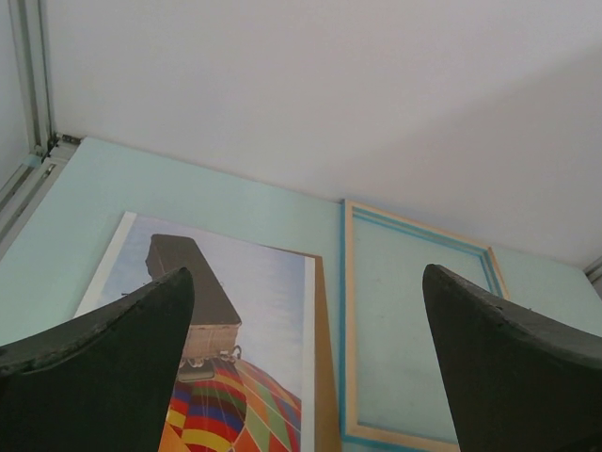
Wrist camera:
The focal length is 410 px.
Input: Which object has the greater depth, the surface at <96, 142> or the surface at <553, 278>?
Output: surface at <553, 278>
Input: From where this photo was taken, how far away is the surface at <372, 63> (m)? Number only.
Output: 0.607
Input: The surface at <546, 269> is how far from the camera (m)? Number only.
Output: 0.880
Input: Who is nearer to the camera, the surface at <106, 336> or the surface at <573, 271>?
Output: surface at <106, 336>
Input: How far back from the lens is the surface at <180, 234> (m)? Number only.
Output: 0.608
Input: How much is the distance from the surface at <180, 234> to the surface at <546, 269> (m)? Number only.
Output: 0.783
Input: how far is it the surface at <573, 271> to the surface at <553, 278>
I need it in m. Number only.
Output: 0.091
